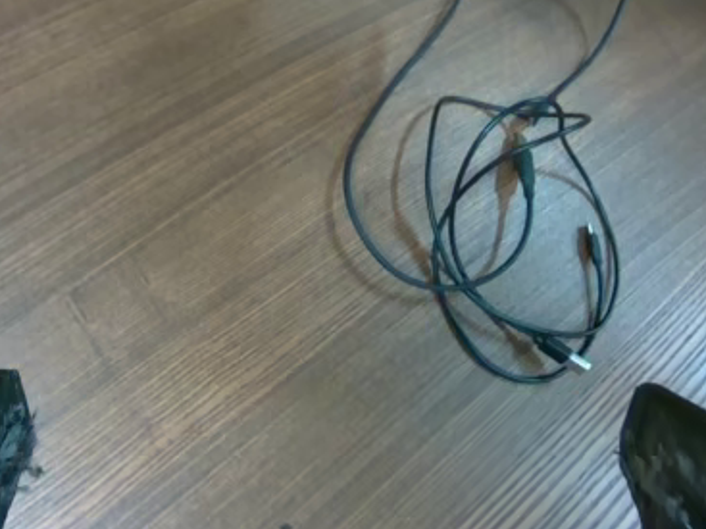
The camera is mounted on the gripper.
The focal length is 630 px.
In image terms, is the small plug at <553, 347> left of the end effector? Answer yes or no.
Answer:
no
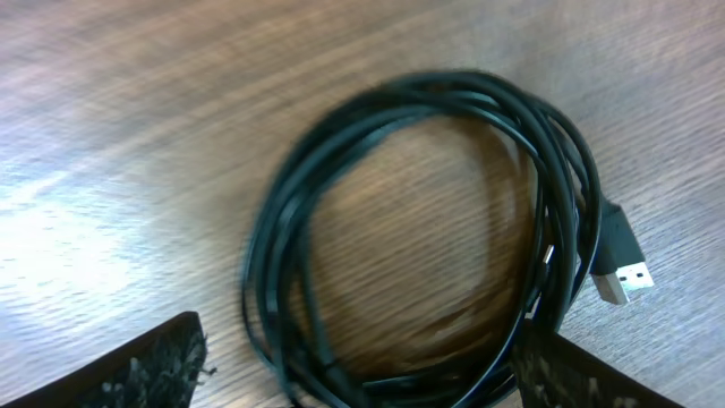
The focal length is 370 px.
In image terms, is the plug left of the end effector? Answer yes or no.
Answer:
no
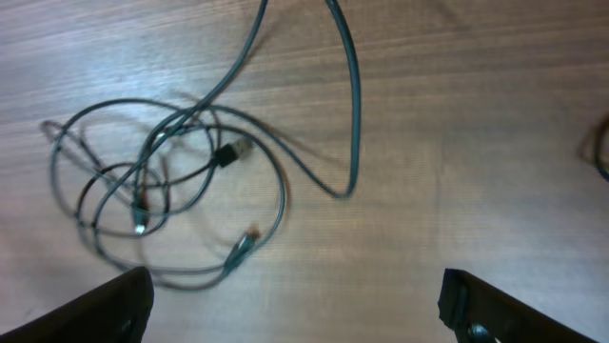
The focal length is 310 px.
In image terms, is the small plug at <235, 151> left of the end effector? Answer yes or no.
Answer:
yes
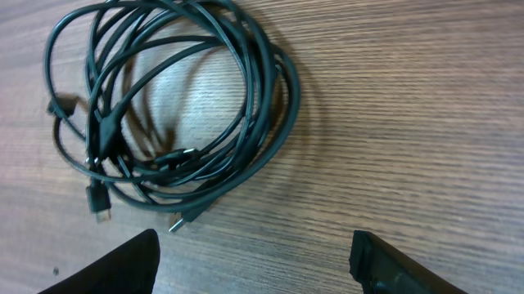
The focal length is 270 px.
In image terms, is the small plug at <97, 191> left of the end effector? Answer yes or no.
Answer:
yes
